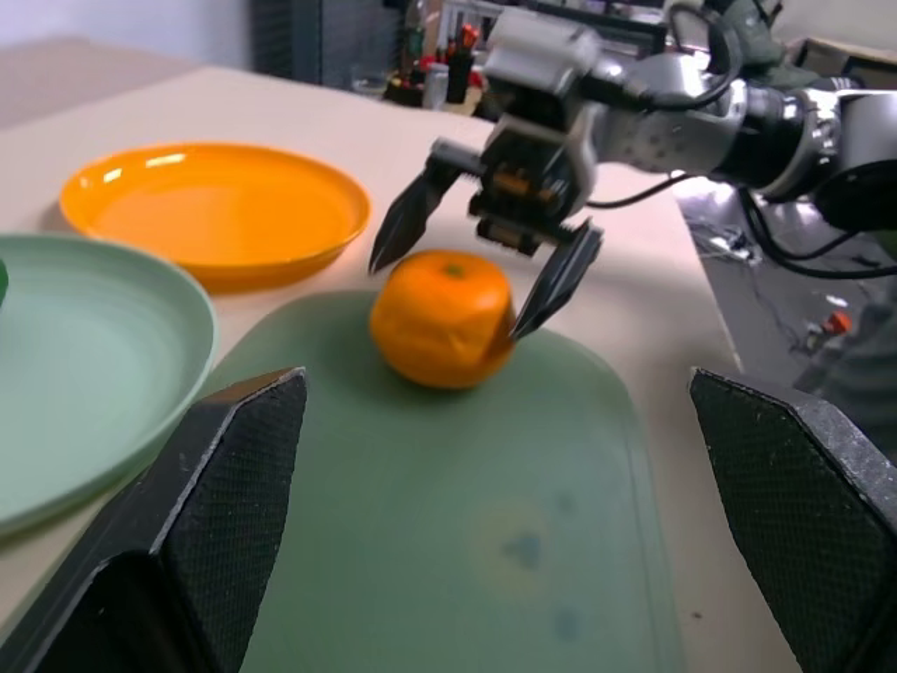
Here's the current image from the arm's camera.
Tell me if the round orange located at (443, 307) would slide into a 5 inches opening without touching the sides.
Yes
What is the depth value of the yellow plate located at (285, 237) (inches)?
14.9 inches
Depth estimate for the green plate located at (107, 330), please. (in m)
0.274 metres
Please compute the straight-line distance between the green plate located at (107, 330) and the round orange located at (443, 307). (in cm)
17.1 centimetres
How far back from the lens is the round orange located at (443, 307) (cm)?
24.8 centimetres
